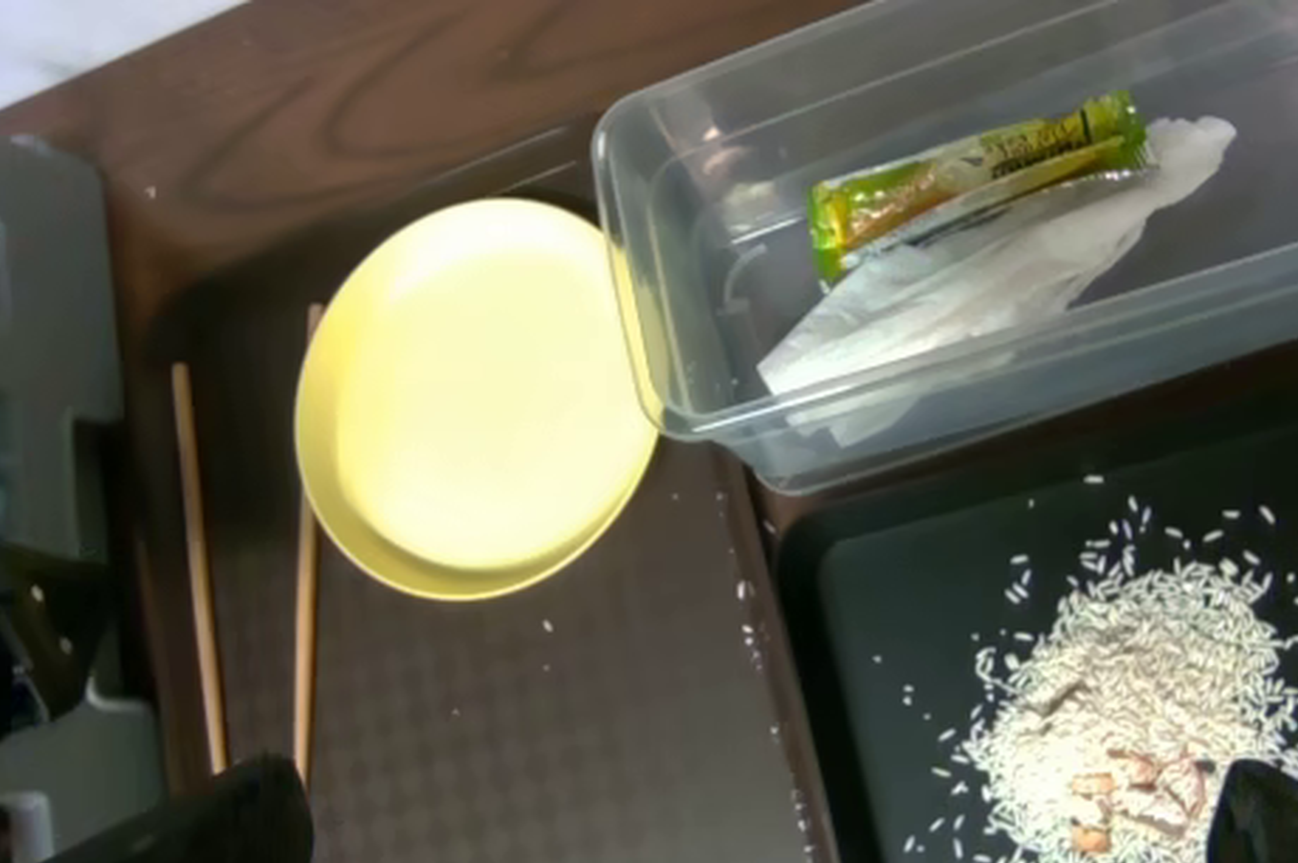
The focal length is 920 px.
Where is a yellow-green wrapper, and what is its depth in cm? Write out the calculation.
Location: (864, 201)
Edge pixels: (812, 238), (1138, 116)
Size in pixels = √((1138 − 812)² + (238 − 116)²) = 348 px
Physical size ≈ 13.2 cm
Distance from the camera = focal length × physical size ÷ size in pixels = 920 × 13.2 ÷ 348 = 34.9 cm
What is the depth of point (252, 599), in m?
0.445
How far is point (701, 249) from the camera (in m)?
0.384
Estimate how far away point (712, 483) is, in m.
0.396
